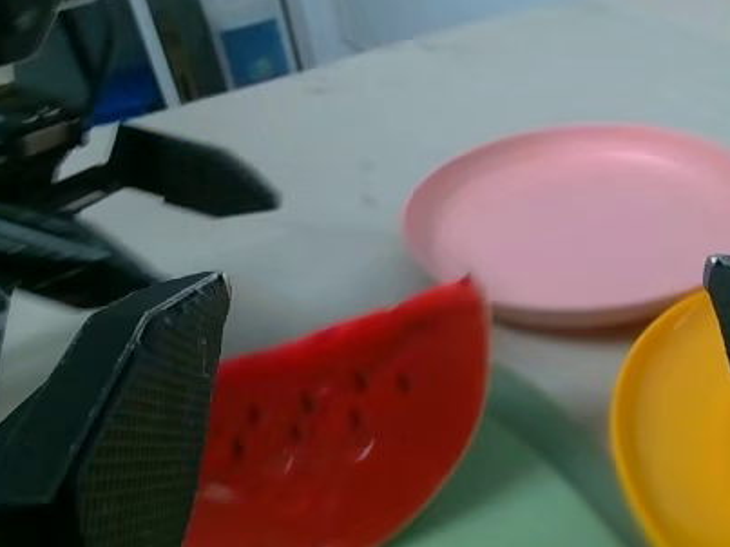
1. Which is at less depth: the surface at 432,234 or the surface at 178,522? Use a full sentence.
Of the surface at 432,234 and the surface at 178,522, the lower depth value goes to the surface at 178,522.
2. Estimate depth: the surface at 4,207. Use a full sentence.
The depth of the surface at 4,207 is 23.3 cm.
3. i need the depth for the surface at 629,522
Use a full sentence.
Measured from the camera, the surface at 629,522 is 22.4 cm away.
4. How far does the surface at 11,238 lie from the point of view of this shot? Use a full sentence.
The depth of the surface at 11,238 is 21.8 cm.
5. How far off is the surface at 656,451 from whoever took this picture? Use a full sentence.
The surface at 656,451 appears at a camera distance of 23.8 cm.
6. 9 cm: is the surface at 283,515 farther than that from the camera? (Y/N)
Y.
